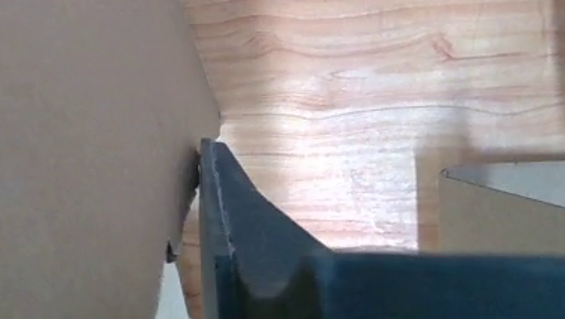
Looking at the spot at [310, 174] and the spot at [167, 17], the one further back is the spot at [310, 174].
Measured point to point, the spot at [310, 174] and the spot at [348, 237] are 22 millimetres apart.
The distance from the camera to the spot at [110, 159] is 87 millimetres.
